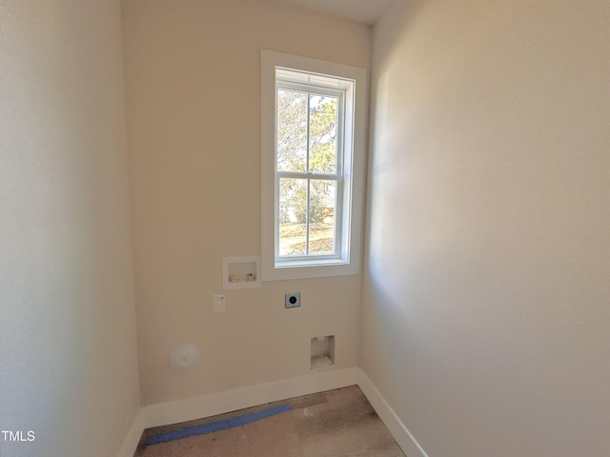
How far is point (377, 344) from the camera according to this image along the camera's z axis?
170 centimetres

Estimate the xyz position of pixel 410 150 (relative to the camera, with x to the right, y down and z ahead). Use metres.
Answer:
(0.58, -0.43, 1.36)

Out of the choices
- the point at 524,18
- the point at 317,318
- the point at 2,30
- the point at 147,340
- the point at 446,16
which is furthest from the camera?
the point at 317,318

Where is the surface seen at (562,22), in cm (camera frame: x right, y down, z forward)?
(76, -60, 73)

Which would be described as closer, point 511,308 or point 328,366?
point 511,308

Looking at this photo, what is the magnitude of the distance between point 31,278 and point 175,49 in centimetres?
132

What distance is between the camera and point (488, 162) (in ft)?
3.14

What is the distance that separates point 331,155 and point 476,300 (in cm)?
127

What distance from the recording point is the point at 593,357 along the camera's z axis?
69cm

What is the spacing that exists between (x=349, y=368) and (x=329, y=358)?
170 mm

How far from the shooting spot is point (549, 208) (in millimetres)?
778

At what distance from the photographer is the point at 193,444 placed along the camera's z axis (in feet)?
4.65

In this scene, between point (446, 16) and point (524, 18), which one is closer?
point (524, 18)

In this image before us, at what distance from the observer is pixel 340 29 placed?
5.40ft

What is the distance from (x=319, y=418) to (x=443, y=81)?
6.66 ft

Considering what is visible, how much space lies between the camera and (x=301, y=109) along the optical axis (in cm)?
175

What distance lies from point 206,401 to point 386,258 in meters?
1.47

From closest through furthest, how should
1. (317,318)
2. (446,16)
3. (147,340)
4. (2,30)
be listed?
(2,30)
(446,16)
(147,340)
(317,318)

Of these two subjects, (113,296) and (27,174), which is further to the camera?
(113,296)

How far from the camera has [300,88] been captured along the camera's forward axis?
1719 mm

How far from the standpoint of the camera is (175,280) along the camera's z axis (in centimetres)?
149

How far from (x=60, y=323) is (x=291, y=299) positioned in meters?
1.16

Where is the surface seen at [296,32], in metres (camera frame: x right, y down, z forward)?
(-0.05, -1.23, 1.56)
